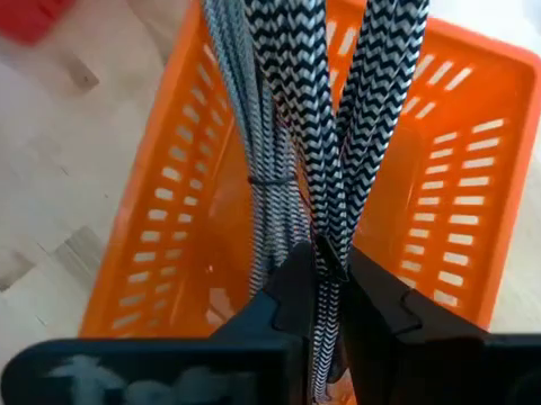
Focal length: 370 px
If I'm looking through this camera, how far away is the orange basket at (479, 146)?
12.5cm.
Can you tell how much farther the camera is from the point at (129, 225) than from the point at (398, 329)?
4.7cm.
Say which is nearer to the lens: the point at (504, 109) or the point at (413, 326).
The point at (413, 326).
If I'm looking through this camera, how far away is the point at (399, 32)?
7.7cm.
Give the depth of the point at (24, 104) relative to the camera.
16.3cm.
